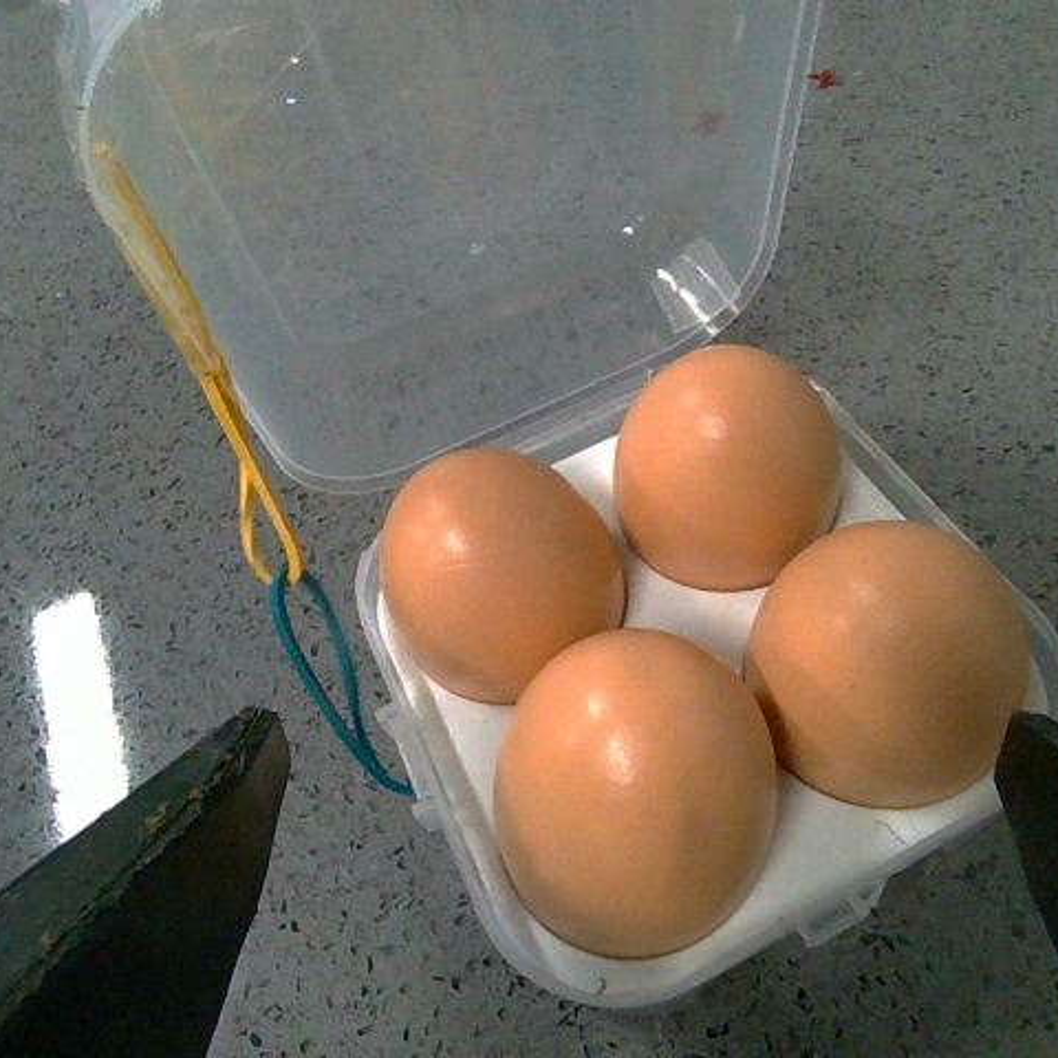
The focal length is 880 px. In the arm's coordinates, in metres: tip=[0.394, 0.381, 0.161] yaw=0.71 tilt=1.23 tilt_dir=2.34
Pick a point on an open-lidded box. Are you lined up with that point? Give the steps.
Open-lidded box: at (851, 862)
Going straight down, the gripper lands at: (633, 790)
Gap right in the image ≈ 0.029 m
Gap up in the image ≈ -0.003 m
Image right, in the arm's axes = (cos(yaw), sin(yaw)) = (cos(0.71), sin(0.71)) = (0.758, 0.652)
Image up, in the arm's axes = (-sin(yaw), cos(yaw)) = (-0.652, 0.758)
Move = gap right * image right + gap up * image up = 0.029 * (0.758, 0.652) + (-0.003) * (-0.652, 0.758) = (0.024, 0.017) m
Goal = tip + move = (0.394, 0.381) + (0.024, 0.017) = (0.418, 0.398) m
Length of the move = sqrt(0.024^2 + 0.017^2) = 0.029 m
Lined up (within 0.02 m)? 0.029 >= 0.02, so no
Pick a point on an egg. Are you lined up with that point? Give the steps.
Egg: at (640, 781)
Going straight down, the gripper lands at: (633, 790)
Gap right in the image ≈ 0.001 m
Gap up in the image ≈ 0.001 m
Image right, in the arm's axes = (cos(yaw), sin(yaw)) = (cos(0.71), sin(0.71)) = (0.758, 0.652)
Image up, in the arm's axes = (-sin(yaw), cos(yaw)) = (-0.652, 0.758)
Move = gap right * image right + gap up * image up = 0.001 * (0.758, 0.652) + 0.001 * (-0.652, 0.758) = (0.000, 0.001) m
Goal = tip + move = (0.394, 0.381) + (0.000, 0.001) = (0.394, 0.382) m
Length of the move = sqrt(0.000^2 + 0.001^2) = 0.001 m
Lined up (within 0.02 m)? 0.001 < 0.02, so yes
